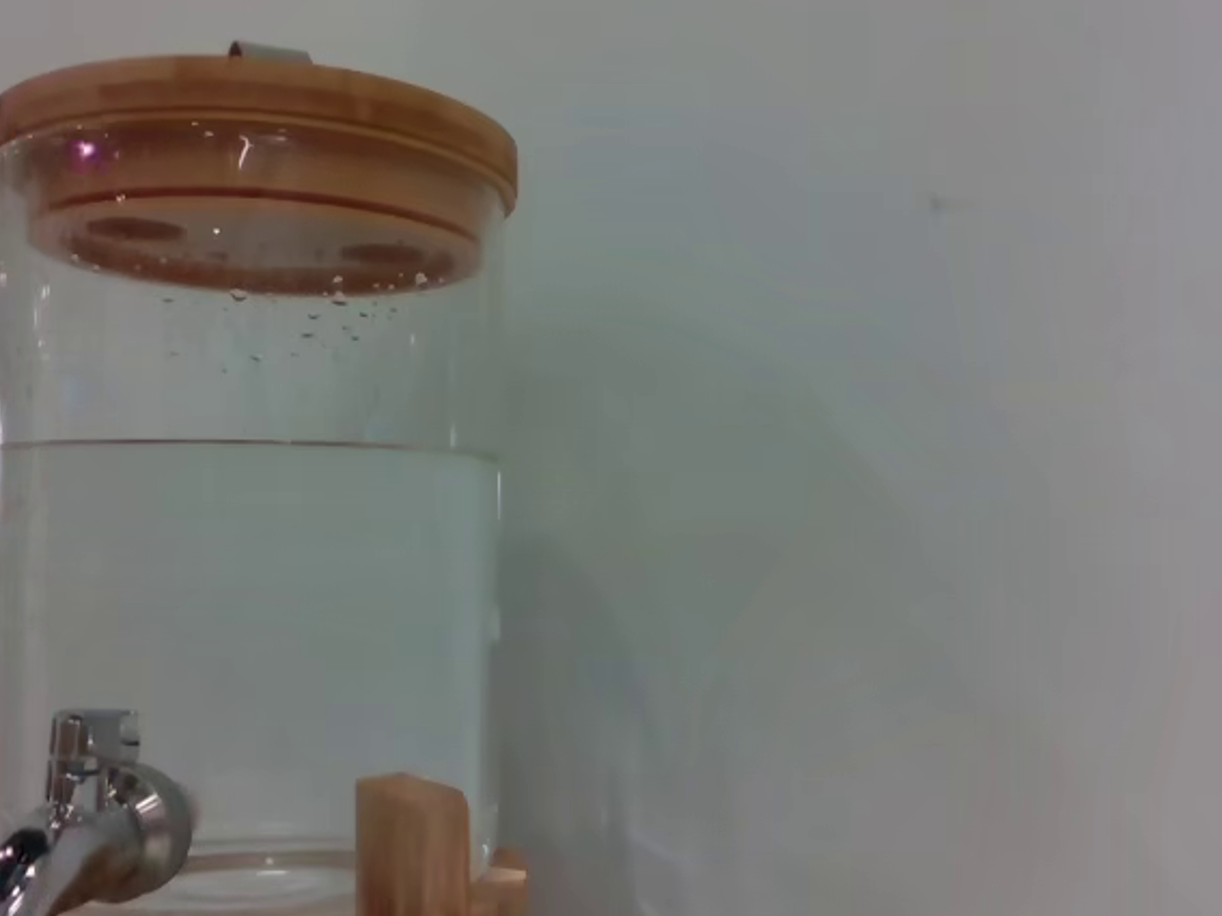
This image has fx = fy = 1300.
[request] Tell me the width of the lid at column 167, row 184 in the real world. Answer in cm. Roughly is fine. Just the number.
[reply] 6
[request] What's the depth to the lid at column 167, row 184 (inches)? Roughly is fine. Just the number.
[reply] 13
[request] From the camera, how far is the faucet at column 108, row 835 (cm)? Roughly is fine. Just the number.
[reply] 31
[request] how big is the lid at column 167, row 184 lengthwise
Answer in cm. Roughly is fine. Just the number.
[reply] 13
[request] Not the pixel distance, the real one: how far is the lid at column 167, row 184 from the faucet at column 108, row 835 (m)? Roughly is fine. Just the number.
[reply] 0.16
